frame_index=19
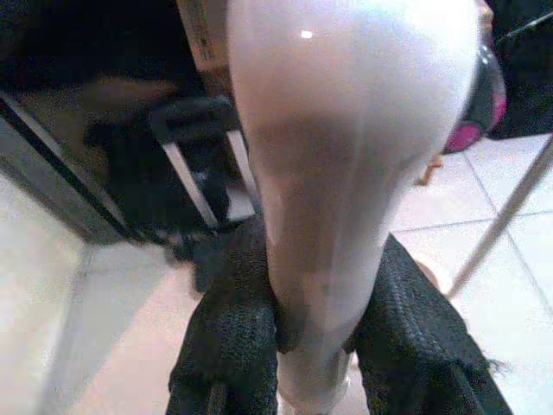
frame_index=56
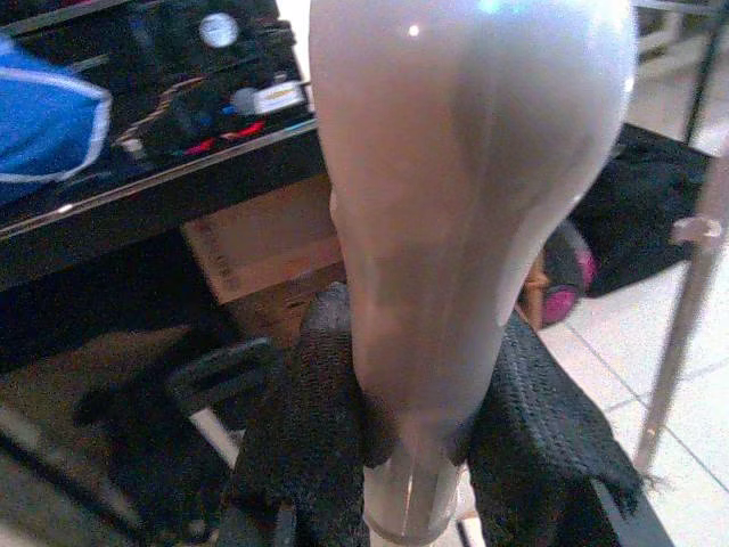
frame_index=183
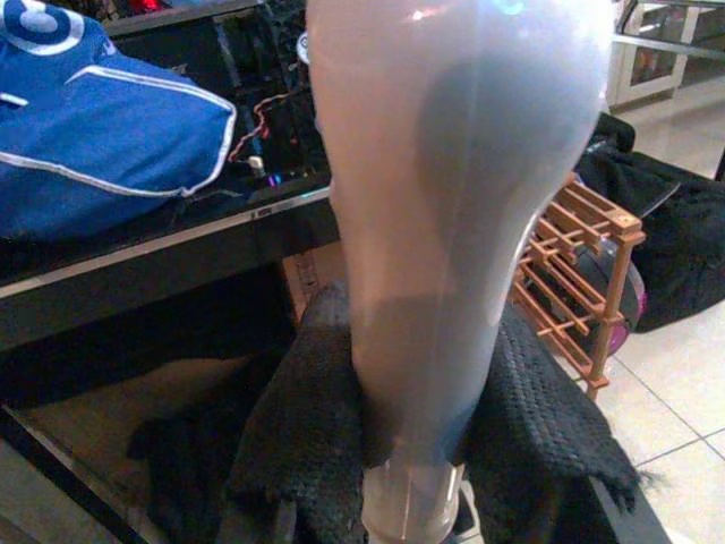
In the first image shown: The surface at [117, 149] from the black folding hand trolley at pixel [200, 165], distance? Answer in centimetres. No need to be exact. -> approx. 23 cm
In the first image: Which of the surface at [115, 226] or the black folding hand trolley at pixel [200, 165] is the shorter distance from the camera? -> the black folding hand trolley at pixel [200, 165]
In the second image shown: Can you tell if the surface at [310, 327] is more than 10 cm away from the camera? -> no
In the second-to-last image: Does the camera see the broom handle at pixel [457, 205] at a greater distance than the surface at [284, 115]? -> no
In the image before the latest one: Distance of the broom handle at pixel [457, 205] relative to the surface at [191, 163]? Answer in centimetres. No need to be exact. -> approx. 50 cm
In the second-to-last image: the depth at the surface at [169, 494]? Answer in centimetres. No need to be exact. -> approx. 90 cm
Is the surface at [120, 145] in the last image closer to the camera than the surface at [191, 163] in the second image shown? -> yes
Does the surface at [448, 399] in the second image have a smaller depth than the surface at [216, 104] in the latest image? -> yes
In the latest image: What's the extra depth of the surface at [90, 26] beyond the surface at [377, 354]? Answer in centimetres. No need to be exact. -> approx. 46 cm
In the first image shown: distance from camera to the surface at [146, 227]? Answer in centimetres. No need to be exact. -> approx. 98 cm
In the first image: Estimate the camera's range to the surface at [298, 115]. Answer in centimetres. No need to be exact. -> approx. 5 cm
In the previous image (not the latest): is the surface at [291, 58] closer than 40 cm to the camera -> no
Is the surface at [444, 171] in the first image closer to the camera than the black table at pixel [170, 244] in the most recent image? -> no
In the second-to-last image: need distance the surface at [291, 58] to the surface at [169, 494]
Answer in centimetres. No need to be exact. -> approx. 87 cm
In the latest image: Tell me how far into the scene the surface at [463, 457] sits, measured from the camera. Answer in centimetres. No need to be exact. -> approx. 8 cm
